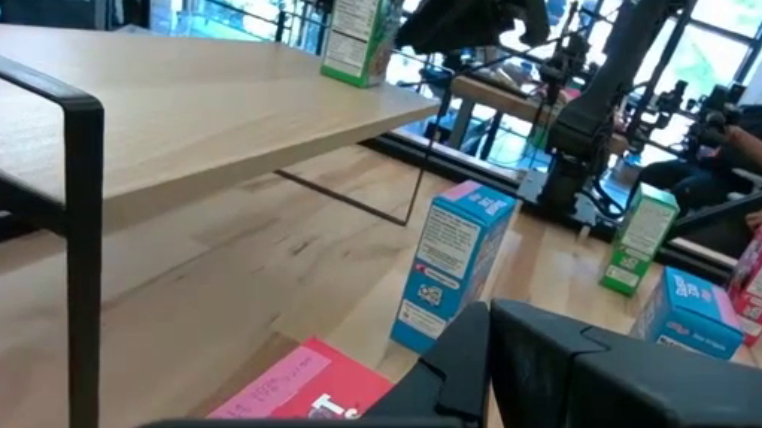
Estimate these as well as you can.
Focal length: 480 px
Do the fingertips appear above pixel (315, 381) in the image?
Yes.
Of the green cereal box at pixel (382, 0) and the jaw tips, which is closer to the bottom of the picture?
The jaw tips are closer to the bottom edge than the green cereal box at pixel (382, 0).
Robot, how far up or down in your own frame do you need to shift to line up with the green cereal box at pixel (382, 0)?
A correction of 10.7 cm up.
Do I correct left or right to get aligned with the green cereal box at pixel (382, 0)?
Left, as far as I can tell.
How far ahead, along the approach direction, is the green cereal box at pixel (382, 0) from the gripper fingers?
Around 36.0 cm to go.
